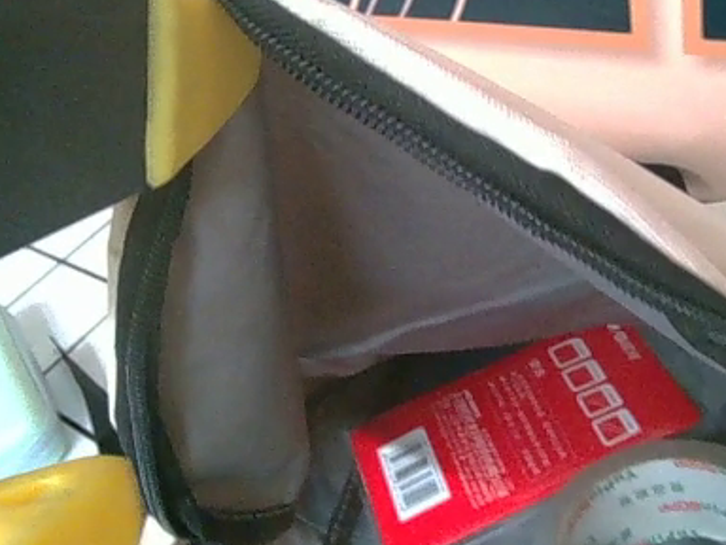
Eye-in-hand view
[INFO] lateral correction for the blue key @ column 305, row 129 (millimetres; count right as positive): not in view
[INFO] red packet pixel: column 520, row 434
